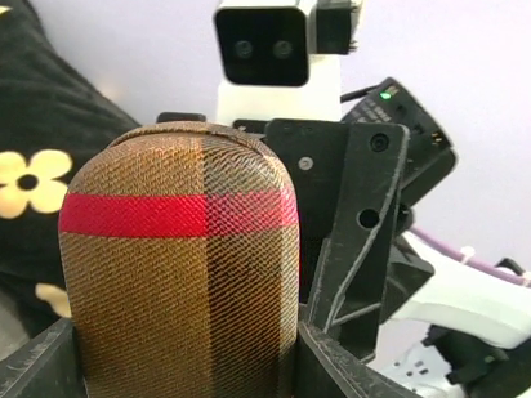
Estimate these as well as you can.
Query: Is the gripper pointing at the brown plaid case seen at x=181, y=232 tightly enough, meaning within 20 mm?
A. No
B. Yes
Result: A
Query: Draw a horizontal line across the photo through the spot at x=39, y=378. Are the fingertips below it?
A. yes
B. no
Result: B
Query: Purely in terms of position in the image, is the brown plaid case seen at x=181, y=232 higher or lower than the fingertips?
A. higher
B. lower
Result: A
